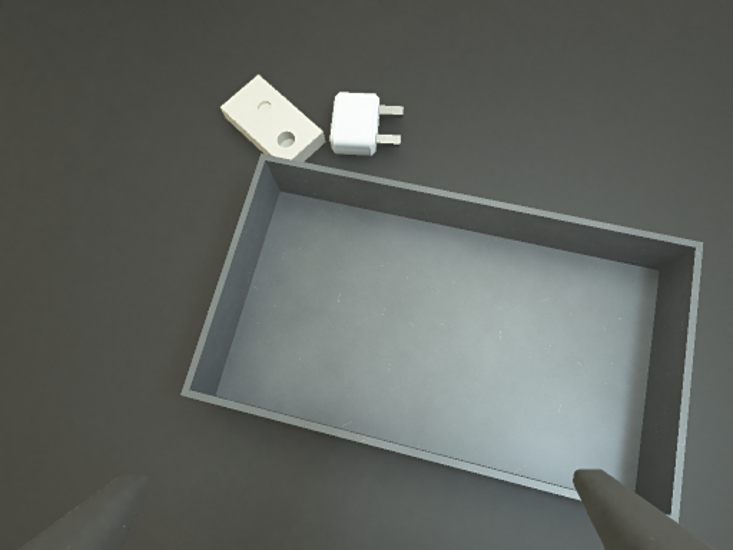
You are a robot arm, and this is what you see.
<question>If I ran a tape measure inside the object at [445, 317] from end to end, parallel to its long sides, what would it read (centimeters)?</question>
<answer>24.6cm.</answer>
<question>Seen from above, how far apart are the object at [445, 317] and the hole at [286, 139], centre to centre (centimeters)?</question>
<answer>16.2cm.</answer>
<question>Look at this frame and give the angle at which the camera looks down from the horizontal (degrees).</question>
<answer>73°.</answer>
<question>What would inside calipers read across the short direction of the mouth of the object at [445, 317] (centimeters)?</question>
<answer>13.8cm.</answer>
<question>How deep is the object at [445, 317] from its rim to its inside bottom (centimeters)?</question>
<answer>4.3cm.</answer>
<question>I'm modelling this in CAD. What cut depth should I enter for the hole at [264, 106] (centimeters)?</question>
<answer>0.3cm.</answer>
